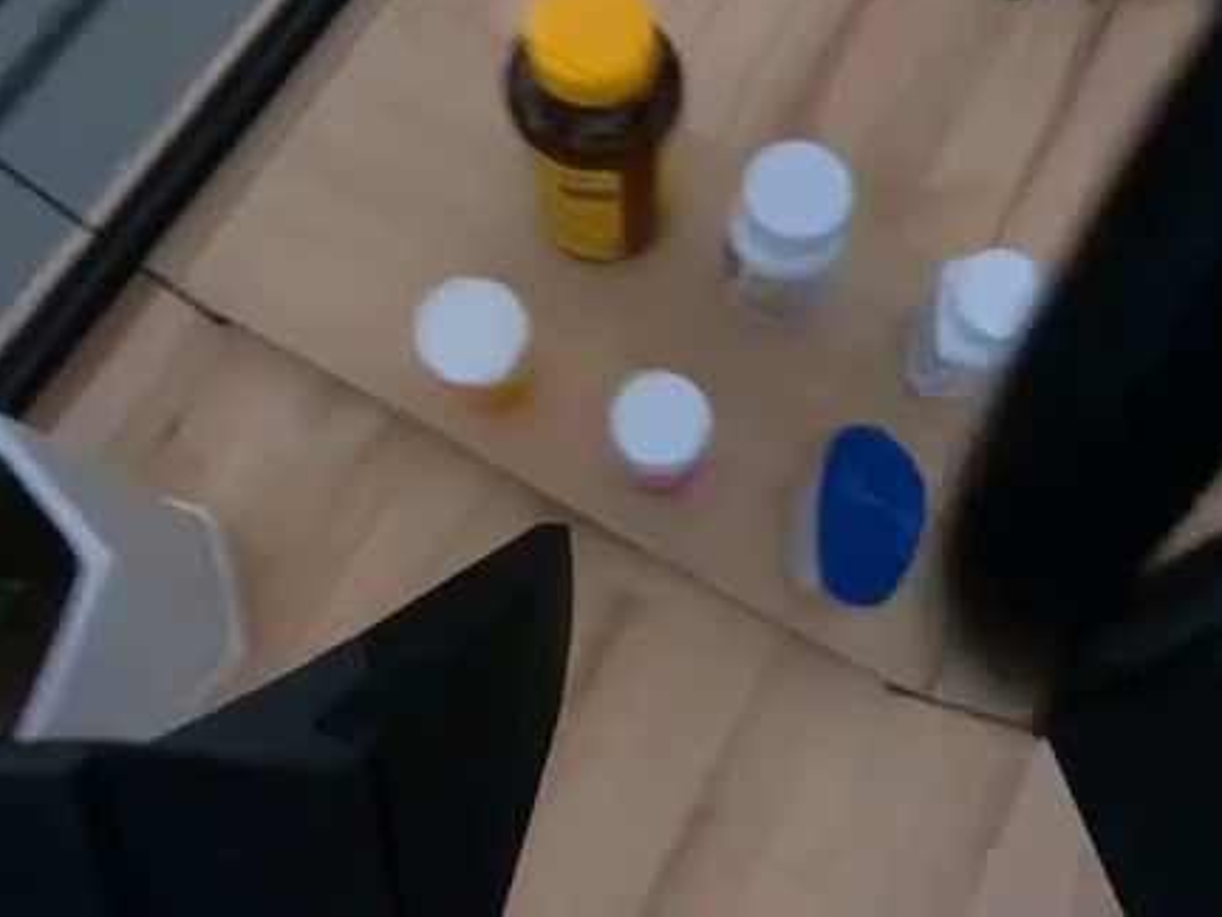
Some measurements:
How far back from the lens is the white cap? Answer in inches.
around 14.0 inches
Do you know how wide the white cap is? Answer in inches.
around 1.5 inches
